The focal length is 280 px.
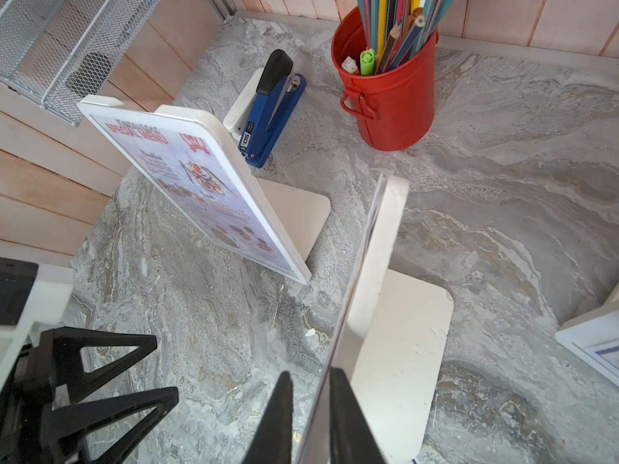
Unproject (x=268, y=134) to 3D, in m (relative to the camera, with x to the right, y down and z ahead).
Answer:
(-0.061, -0.135, 0.410)

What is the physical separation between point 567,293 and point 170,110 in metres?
0.342

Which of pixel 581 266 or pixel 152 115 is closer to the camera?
pixel 152 115

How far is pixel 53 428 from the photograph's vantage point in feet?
0.539

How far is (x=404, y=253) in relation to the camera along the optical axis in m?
0.302

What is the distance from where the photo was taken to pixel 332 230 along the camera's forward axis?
345 mm

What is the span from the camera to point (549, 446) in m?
0.219

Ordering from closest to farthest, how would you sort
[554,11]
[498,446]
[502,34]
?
[498,446]
[554,11]
[502,34]

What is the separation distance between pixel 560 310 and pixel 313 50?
0.451 meters

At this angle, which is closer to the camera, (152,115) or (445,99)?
(152,115)

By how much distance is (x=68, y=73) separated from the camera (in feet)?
1.248

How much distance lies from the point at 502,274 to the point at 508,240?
0.106 ft

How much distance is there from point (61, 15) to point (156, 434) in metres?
0.550

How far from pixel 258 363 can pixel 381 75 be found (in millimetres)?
317

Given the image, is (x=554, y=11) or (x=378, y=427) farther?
(x=554, y=11)

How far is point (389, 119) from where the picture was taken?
290 mm

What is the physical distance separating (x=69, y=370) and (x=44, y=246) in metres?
0.488

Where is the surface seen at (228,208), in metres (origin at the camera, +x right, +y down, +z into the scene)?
(-0.073, -0.020, 0.249)

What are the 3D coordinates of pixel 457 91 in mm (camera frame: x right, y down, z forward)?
(179, -159, 330)

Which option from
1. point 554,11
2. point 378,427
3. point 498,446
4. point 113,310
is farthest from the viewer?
point 113,310

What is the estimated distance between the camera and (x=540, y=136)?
11.07 inches

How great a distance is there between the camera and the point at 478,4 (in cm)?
32.7

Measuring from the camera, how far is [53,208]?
0.548m
